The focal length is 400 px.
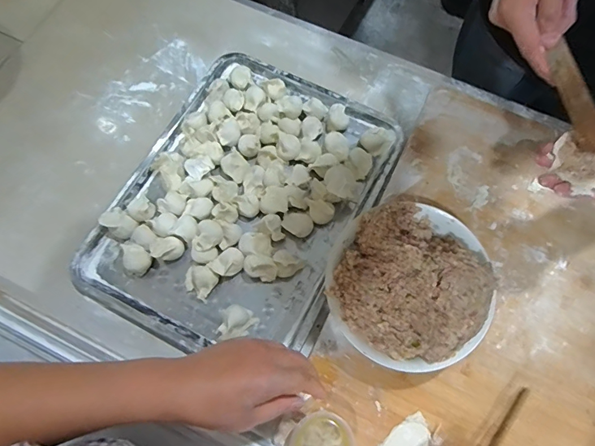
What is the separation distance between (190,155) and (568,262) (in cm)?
55.4

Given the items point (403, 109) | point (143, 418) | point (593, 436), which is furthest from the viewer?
point (403, 109)

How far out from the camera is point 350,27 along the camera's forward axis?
5.337ft

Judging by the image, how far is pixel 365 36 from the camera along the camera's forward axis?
1.63m

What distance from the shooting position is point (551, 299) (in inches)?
20.14

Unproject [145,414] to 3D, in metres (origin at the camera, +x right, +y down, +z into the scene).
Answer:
(-0.117, 0.148, 0.323)

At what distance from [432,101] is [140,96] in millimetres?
466

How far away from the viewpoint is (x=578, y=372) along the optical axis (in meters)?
0.48

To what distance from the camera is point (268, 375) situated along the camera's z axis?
0.35 metres

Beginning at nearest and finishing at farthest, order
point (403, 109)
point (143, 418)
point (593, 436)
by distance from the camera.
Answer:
point (143, 418)
point (593, 436)
point (403, 109)

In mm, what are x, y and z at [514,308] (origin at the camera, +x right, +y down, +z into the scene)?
(286, 113, 512)

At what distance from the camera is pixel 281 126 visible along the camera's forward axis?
0.63 meters

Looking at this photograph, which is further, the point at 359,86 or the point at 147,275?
the point at 359,86

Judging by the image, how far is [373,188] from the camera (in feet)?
1.92

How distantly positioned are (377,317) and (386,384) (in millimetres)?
93

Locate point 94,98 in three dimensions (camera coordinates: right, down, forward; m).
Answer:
(-0.325, -0.200, 0.675)

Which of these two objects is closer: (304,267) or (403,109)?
(304,267)

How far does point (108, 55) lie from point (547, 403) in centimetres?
82.8

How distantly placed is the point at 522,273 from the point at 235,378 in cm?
40.5

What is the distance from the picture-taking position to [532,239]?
1.765 ft

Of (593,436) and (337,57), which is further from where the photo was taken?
(337,57)

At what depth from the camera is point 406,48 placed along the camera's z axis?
1.61m

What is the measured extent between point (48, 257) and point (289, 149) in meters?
0.37
